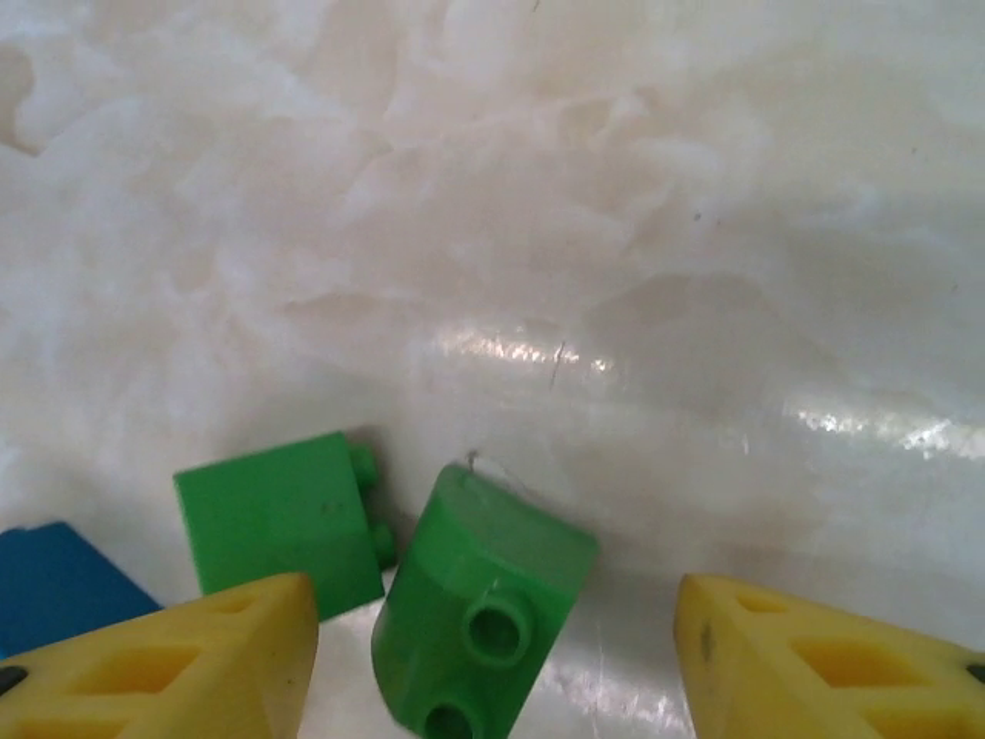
For the rounded lego at (477, 601) and the blue lego at (54, 584) to be equally far from the camera by moving only the blue lego at (54, 584), should the blue lego at (54, 584) go away from the camera or toward the camera?
toward the camera

Would pushing the rounded lego at (477, 601) to the right, as seen from the camera, move it toward the square lego at (283, 524)?
no

After turning the image a quarter turn clockwise, would the blue lego at (54, 584) sit above or below the rounded lego at (477, 601)?
above

If the blue lego at (54, 584) and the square lego at (283, 524) traded places, would the square lego at (283, 524) then be on the right or left of the blue lego at (54, 584) in the photo?
left

Using a depth slice that isolates whichever of the rounded lego at (477, 601) and the blue lego at (54, 584) is nearer, would the slice exclude the blue lego at (54, 584)?
yes

